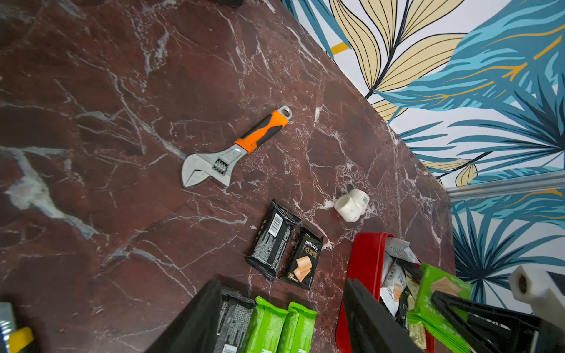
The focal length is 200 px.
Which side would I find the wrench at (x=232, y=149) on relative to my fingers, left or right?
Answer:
left
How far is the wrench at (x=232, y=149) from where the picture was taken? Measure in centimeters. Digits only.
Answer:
26.1
